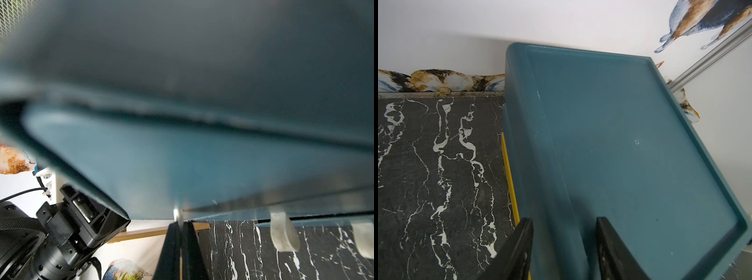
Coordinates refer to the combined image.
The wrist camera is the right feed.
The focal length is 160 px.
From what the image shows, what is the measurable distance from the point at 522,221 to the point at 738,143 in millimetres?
762

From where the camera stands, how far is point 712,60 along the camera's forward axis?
1.775 ft

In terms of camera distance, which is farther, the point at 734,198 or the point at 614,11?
the point at 614,11

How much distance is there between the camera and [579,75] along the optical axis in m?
0.145

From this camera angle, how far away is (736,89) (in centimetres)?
52.1

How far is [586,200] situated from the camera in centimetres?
10.3

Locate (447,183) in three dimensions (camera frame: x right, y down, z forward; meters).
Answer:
(-0.193, 0.067, 0.260)

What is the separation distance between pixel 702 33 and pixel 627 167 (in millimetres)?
553

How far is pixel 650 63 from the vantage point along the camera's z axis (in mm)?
195

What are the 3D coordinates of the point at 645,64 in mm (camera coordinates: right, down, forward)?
(100, -89, 195)

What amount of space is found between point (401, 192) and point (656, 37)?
1.933 ft

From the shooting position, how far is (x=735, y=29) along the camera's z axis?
1.558 ft

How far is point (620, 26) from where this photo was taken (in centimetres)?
32.7

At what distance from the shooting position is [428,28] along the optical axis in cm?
23.0

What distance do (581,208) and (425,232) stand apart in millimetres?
262

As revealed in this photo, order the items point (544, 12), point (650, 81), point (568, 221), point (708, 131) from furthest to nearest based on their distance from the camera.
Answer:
point (708, 131) → point (544, 12) → point (650, 81) → point (568, 221)

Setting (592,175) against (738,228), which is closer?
(592,175)
